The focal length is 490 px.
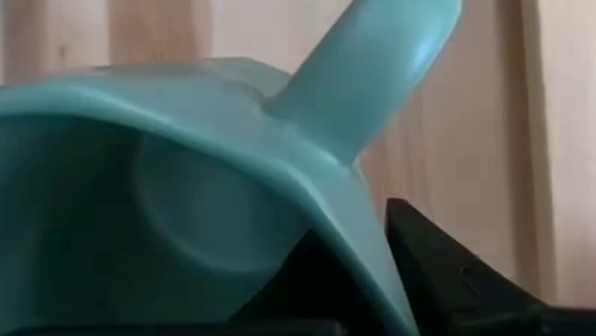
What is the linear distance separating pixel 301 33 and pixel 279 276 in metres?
0.151

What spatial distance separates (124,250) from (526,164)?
0.163 m

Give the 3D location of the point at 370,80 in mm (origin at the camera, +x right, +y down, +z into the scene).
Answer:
(10, -12, 65)

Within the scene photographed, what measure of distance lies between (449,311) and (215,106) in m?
0.041

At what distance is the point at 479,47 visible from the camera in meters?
0.204

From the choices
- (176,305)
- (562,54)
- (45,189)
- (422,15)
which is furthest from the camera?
(562,54)

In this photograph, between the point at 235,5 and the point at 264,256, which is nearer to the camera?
the point at 264,256

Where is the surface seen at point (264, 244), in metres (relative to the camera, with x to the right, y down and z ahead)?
(-0.009, 0.020, 0.133)

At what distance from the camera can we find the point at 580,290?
0.160 m

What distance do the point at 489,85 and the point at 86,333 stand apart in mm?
200

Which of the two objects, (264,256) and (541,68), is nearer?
(264,256)

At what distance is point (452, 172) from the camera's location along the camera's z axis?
0.205m

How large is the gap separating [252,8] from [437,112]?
0.090 meters

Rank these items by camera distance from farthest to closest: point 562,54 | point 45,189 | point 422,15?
1. point 562,54
2. point 45,189
3. point 422,15

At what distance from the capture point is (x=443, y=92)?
0.205 metres

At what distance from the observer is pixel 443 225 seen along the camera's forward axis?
0.205 m

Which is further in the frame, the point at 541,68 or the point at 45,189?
the point at 541,68

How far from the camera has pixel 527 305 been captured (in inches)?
2.44

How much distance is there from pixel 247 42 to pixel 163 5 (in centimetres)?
3.9

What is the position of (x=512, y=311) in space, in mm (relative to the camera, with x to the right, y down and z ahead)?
(27, 18, 60)

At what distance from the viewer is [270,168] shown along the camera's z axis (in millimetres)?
57

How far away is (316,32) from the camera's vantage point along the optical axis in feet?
0.670

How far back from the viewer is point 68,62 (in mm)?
204
